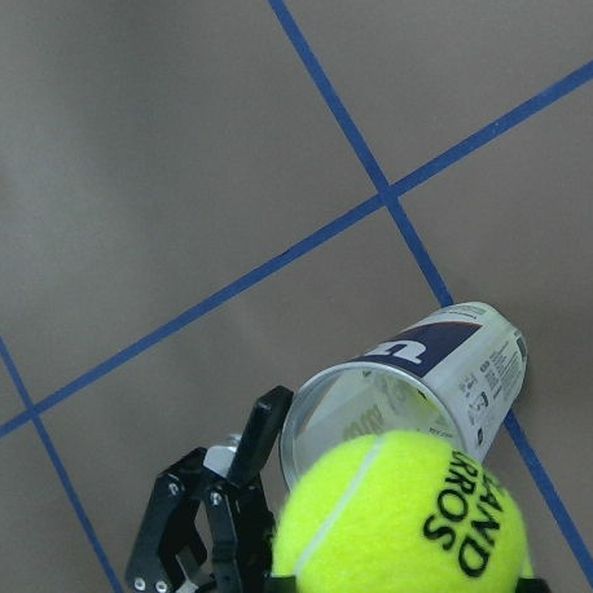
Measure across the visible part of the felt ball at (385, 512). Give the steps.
True size ≈ 5.9 cm
Edge pixels: (282, 512), (519, 512)
Size in the image = 519 − 282 = 237 px
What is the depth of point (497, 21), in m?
0.39
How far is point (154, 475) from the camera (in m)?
0.51
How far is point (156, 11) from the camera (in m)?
0.47
